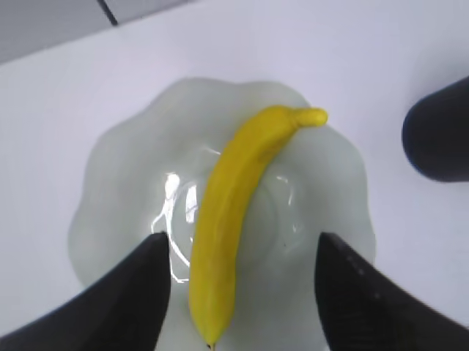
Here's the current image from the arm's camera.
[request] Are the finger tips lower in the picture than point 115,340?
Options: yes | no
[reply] no
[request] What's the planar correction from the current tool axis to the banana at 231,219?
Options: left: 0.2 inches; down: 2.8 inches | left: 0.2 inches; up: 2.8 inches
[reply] left: 0.2 inches; down: 2.8 inches
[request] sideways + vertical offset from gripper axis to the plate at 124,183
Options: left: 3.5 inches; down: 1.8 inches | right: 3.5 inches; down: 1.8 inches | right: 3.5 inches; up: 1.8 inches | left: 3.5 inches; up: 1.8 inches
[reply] left: 3.5 inches; down: 1.8 inches
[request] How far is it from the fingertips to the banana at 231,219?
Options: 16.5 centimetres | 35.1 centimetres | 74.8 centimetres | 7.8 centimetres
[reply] 16.5 centimetres
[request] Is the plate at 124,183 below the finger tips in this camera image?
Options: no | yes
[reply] no
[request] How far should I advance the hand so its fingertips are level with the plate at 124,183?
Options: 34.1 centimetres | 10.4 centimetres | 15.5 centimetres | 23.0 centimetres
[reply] 15.5 centimetres
